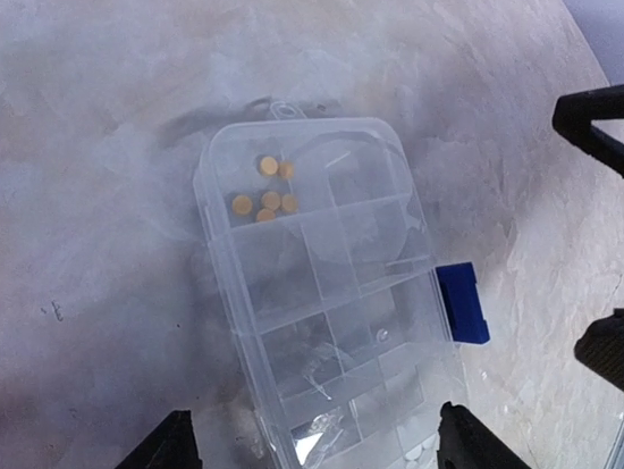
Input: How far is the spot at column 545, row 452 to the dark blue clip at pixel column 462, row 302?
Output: 13.9 centimetres
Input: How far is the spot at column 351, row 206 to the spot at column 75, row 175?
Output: 8.6 centimetres
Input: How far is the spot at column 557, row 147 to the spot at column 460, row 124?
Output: 11.1 centimetres
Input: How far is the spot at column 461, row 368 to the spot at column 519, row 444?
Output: 6.6 centimetres
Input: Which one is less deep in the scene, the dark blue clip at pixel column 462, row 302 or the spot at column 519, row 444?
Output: The dark blue clip at pixel column 462, row 302
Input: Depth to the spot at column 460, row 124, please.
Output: 18.0 centimetres
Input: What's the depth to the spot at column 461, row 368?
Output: 14.9 centimetres
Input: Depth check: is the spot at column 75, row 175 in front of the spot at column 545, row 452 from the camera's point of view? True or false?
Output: True
